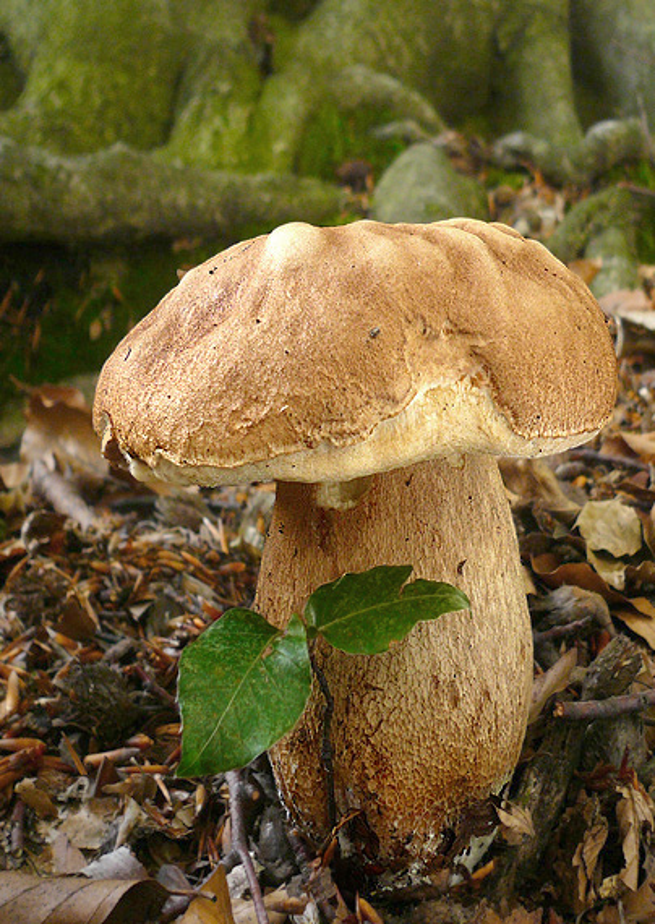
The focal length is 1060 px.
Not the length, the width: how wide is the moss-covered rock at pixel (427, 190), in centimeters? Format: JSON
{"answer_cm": 6.8}
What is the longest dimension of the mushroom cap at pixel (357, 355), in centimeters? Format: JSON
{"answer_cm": 11.0}
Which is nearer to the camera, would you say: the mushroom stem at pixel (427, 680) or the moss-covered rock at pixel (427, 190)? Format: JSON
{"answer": "mushroom stem"}
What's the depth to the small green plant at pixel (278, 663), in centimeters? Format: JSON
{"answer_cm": 22.8}
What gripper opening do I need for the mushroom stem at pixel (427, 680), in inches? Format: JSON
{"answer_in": 2.7}
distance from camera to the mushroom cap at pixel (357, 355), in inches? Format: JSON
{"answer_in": 8.7}
